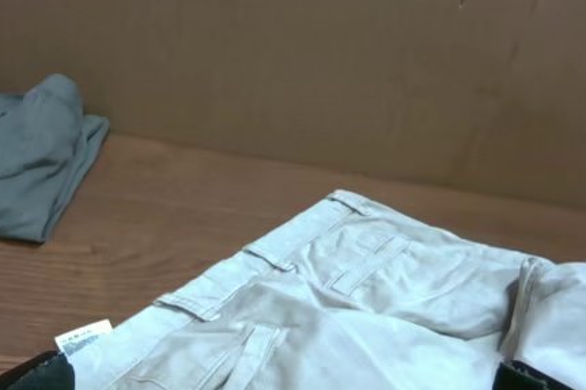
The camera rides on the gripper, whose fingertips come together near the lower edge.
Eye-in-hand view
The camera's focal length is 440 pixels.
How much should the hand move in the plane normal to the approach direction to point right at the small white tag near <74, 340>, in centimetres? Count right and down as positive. [-14.2, 12.8]
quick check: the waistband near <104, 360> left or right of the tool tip left
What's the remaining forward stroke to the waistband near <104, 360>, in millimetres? 146
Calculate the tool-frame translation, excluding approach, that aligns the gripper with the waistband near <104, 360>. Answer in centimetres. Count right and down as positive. [-11.9, 13.5]
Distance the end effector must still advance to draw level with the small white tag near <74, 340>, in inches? 6.2
